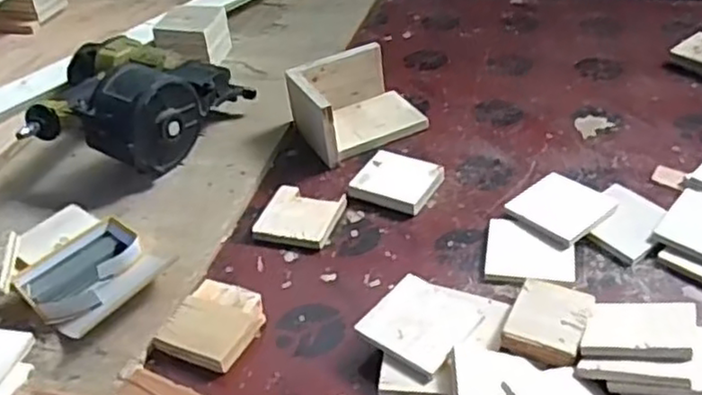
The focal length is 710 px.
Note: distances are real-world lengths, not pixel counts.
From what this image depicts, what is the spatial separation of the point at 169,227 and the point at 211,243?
0.06 m

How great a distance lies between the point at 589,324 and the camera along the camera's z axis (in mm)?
638

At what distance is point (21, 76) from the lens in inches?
42.68

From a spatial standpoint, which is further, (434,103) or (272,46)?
(272,46)

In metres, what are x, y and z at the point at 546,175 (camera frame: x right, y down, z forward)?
(0.233, -0.027, 0.841)

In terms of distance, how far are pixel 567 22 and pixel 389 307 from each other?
0.68 metres

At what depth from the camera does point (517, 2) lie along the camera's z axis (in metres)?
1.21

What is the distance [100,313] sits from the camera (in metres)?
0.70

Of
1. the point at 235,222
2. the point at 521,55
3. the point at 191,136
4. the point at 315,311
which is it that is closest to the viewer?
the point at 315,311

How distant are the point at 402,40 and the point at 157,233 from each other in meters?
0.53

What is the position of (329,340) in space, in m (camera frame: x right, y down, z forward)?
(-0.021, 0.137, 0.683)

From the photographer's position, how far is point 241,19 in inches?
48.94

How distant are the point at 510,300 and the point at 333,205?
23.6cm

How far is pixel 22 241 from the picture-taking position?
78.6cm

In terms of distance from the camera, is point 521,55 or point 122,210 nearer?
point 122,210

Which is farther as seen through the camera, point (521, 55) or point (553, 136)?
point (521, 55)

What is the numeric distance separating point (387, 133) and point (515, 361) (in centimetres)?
39.5

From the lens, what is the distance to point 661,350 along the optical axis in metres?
0.58

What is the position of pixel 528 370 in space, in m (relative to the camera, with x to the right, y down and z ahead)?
(0.153, 0.149, 0.613)

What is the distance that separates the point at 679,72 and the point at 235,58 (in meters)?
0.66

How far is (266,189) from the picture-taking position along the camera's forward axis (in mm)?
878

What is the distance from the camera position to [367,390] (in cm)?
63.5

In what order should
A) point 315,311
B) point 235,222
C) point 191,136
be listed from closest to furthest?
point 315,311 < point 235,222 < point 191,136
